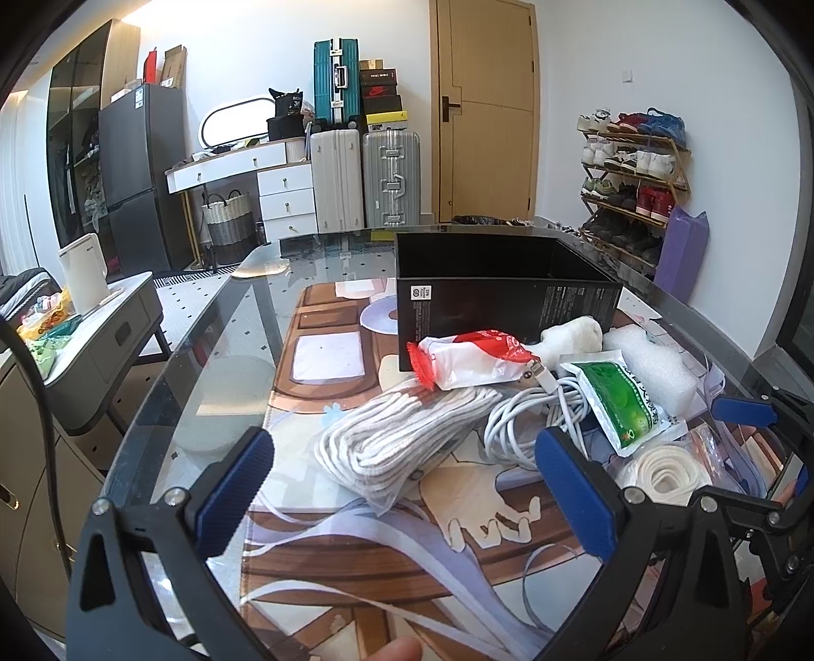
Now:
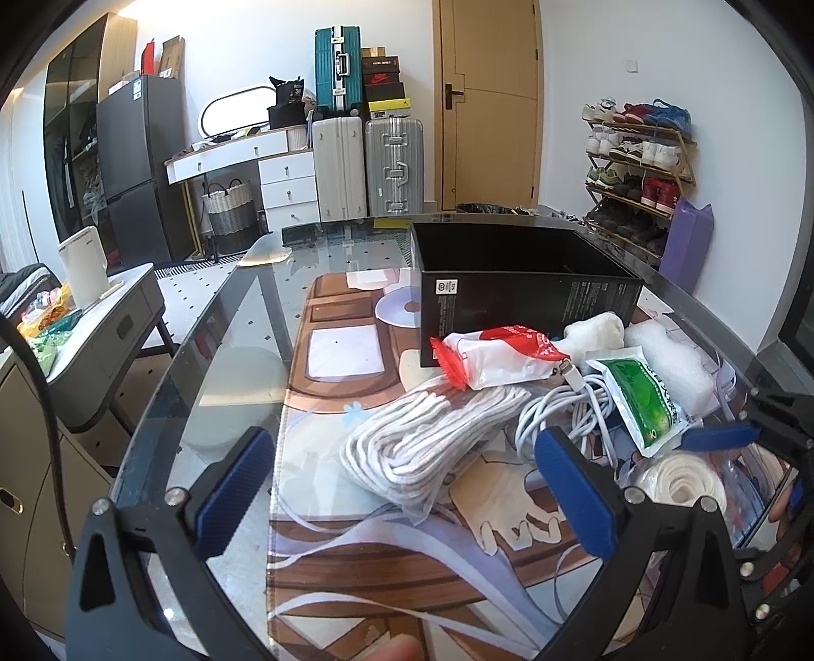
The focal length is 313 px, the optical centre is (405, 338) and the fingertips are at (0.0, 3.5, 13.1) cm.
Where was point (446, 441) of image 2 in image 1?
[411, 438]
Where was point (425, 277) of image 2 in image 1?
[400, 284]
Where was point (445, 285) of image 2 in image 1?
[420, 291]
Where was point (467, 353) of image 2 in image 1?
[436, 354]
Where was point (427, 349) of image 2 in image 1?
[404, 353]
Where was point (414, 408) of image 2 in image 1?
[387, 407]
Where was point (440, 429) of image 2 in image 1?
[407, 426]
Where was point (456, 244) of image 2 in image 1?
[434, 253]
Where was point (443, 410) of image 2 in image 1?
[414, 410]
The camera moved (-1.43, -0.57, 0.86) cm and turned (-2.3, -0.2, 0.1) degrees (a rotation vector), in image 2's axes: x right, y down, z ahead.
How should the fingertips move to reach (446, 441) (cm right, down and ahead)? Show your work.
Match in image 1: (411, 438)
Lens distortion: small
With the camera's turn undone = (411, 438) rotated by (2.3, 0.2, -0.1) degrees = (412, 424)
Parallax in x = 412 - 446 = -34 px
Pixels from centre = 412 - 405 = 7 px
Depth = (focal length * move right - pixels from centre * move ahead) / parallax = (313 * (-1.43) - 7 * 0.86) / (-34) = (-447.59 - 6.02) / (-34) = -453.61 / (-34) = 13.3 cm
Right of the camera: about 1.8 cm
Down from the camera: about 4.6 cm
From the fingertips = (right, down, depth) - fingertips = (1.8, 4.6, 13.3) - (0.0, 3.5, 13.1) = (1.8, 1.1, 0.2) cm
If I closed now, would that point be between the fingertips? maybe
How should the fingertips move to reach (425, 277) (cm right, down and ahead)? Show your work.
Match in image 1: (400, 284)
Lens distortion: small
With the camera's turn undone = (400, 284) rotated by (2.3, 0.2, -0.1) degrees = (401, 271)
Parallax in x = 401 - 425 = -24 px
Pixels from centre = 401 - 405 = -4 px
Depth = (focal length * move right - pixels from centre * move ahead) / parallax = (313 * (-1.43) - (-4) * 0.86) / (-24) = (-447.59 - (-3.44)) / (-24) = -444.15 / (-24) = 18.5 cm
Right of the camera = (x - centre x) * depth / focal length = (425 - 405) * 18.5 / 313 = 1.2 cm
Down from the camera = (y - centre y) * depth / focal length = (277 - 338) * 18.5 / 313 = -3.6 cm
From the fingertips = (right, down, depth) - fingertips = (1.2, -3.6, 18.5) - (0.0, 3.5, 13.1) = (1.2, -7.1, 5.4) cm
If I closed now, would that point be between the fingertips? no
